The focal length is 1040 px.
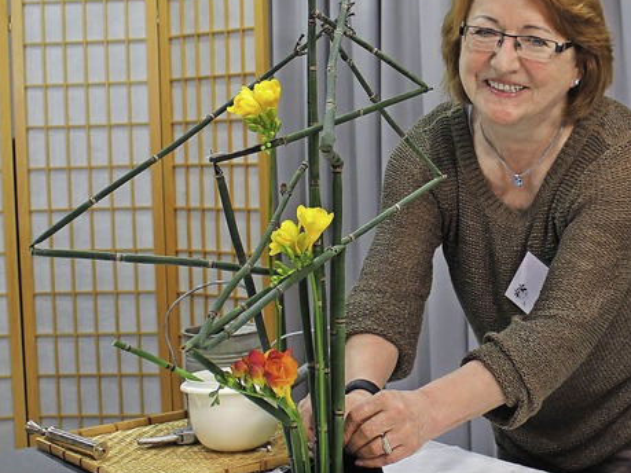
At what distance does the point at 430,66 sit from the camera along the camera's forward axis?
117 inches

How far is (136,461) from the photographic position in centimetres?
162

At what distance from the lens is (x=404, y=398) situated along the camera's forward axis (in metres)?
1.31

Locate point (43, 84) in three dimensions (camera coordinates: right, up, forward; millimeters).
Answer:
(-988, 552, 3837)

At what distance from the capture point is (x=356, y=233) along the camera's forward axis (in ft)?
3.54

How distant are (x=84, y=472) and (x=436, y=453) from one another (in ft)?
1.78

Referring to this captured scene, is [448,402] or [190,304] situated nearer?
[448,402]

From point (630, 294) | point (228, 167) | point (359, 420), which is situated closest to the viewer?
point (359, 420)

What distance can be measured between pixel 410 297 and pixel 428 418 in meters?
0.30

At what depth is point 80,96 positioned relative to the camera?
12.7 ft

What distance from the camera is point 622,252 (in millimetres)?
1437

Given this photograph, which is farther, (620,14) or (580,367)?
(620,14)

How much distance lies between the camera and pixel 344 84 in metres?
3.40

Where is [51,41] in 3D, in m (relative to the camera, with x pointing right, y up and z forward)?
(-0.95, 0.70, 3.82)

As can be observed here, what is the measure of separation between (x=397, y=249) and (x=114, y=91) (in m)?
2.43

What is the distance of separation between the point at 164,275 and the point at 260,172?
638mm

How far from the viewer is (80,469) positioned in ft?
5.40

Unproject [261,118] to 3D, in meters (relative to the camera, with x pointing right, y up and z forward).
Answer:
(-0.05, 0.12, 1.06)

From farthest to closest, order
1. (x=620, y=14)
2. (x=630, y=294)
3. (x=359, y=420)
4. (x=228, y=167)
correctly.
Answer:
(x=228, y=167), (x=620, y=14), (x=630, y=294), (x=359, y=420)

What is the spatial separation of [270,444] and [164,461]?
170 millimetres

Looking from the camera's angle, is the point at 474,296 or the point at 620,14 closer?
the point at 474,296

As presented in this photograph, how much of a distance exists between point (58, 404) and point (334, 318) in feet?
9.72

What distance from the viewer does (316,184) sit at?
114 centimetres
